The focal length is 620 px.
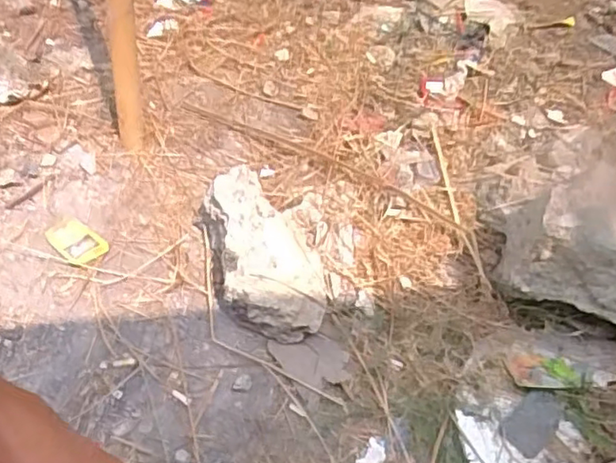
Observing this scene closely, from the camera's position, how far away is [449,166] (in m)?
1.24

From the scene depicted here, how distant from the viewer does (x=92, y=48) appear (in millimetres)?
1320

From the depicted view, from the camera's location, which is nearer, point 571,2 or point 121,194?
point 121,194

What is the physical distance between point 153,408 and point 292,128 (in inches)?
25.32

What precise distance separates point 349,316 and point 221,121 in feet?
1.63

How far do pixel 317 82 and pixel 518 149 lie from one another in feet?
1.45

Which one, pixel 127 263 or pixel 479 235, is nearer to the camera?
pixel 127 263

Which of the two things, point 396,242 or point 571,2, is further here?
point 571,2

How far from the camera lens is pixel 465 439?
0.88 meters

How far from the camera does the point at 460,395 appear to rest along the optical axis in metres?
0.91

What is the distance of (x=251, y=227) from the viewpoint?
38.67 inches

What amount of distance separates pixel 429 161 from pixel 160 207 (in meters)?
0.53

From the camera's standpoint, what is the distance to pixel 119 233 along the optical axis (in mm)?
1040

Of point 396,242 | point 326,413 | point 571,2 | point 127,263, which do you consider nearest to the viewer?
point 326,413

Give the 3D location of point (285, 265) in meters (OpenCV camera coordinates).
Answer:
(-0.036, 0.052, 0.946)

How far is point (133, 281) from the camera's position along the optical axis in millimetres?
989

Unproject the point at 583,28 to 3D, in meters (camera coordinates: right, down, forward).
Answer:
(0.684, -0.506, 1.641)

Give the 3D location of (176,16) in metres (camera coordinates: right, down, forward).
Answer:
(-0.299, -0.482, 1.400)

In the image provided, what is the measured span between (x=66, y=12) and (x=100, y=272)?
717mm

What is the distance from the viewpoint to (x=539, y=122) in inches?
54.70

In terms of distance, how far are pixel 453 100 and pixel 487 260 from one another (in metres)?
0.42

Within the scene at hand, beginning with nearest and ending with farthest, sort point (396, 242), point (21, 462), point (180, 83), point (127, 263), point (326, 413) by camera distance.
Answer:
point (21, 462), point (326, 413), point (127, 263), point (396, 242), point (180, 83)

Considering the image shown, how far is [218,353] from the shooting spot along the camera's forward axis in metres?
0.94
